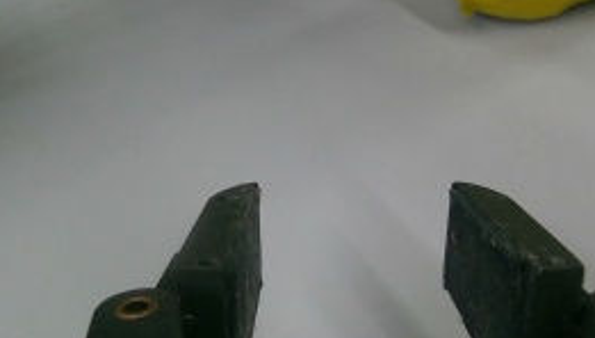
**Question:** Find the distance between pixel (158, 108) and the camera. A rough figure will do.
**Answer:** 9 in

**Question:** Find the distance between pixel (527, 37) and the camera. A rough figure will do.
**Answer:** 8 in

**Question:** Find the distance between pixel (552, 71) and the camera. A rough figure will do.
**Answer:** 7 in

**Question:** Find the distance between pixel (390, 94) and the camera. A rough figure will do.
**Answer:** 8 in

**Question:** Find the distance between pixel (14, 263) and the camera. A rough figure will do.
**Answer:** 7 in

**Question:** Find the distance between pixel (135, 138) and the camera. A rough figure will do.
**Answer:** 8 in

